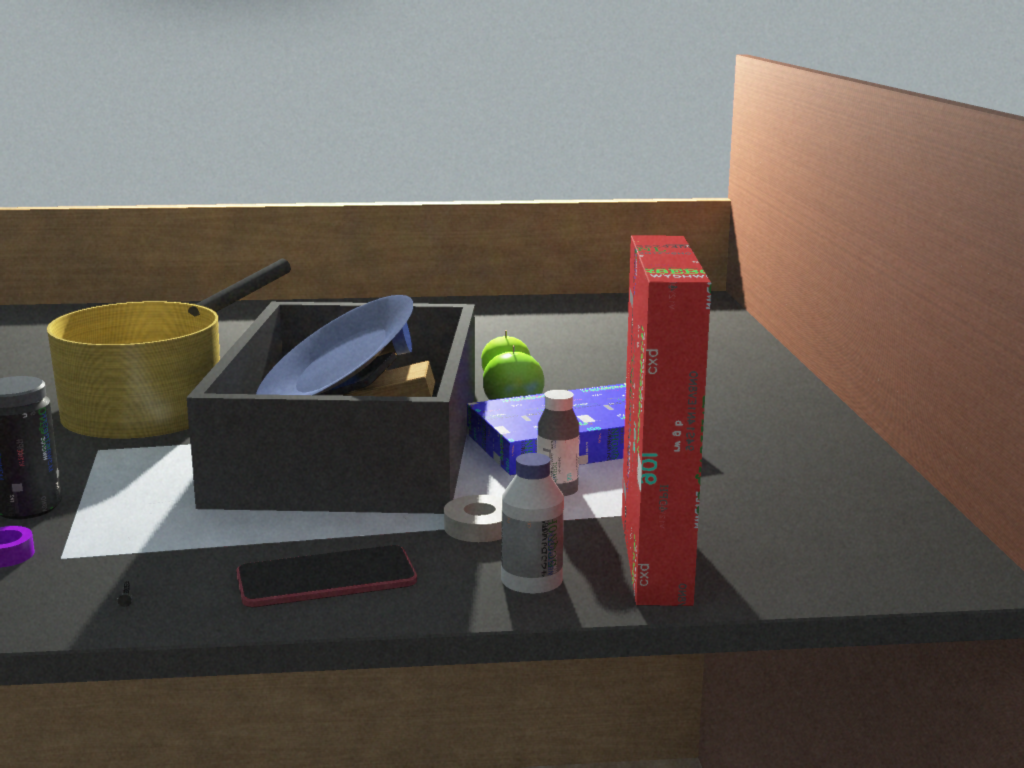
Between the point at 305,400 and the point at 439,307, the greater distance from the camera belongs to the point at 439,307.
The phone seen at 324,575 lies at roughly 1.11 m from the camera.
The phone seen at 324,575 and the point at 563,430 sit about 0.30 m from each other.
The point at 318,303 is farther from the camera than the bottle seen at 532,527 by 0.50 m.
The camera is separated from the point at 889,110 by 1.42 m.
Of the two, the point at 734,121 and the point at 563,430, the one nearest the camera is the point at 563,430.
